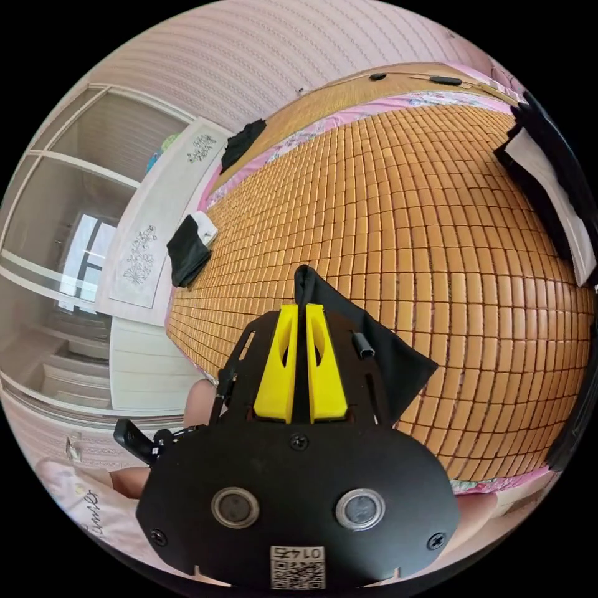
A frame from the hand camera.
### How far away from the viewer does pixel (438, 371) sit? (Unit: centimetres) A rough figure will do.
14

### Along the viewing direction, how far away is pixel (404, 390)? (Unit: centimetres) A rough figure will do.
15

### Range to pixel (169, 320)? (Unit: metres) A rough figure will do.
0.75

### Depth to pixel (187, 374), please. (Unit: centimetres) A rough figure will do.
105

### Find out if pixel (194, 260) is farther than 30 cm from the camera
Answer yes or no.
yes

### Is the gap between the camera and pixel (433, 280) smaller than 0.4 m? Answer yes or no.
yes

